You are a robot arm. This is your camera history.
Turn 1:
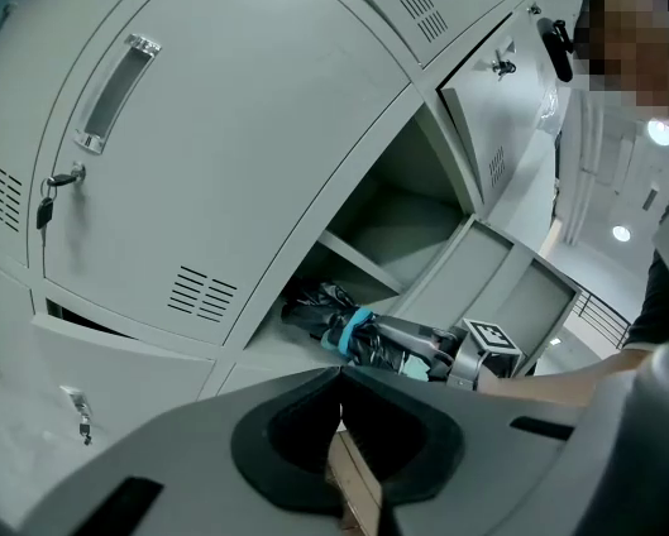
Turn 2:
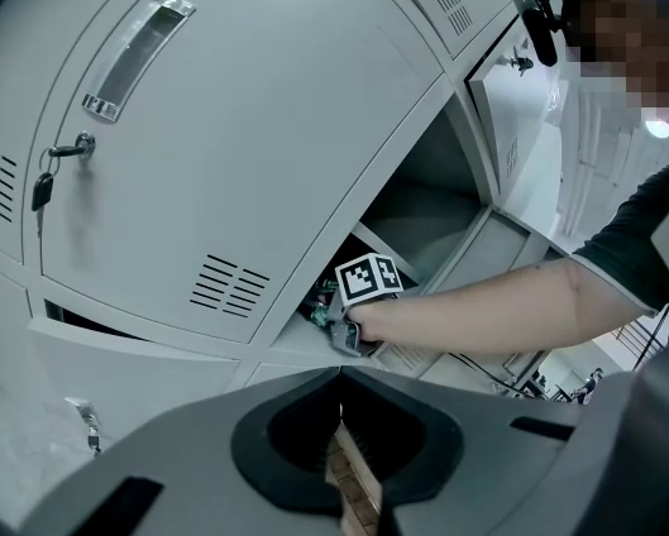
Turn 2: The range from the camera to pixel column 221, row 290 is 0.170 metres.
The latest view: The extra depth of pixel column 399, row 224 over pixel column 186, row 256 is 0.398 metres.
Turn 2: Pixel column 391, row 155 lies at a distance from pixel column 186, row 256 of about 0.219 metres.
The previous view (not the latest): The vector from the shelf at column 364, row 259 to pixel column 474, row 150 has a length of 0.255 metres.
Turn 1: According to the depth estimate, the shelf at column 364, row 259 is 0.333 metres from the camera.
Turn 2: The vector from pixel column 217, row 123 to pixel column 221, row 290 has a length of 0.144 metres.
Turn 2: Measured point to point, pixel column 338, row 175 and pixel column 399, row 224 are 0.415 metres apart.
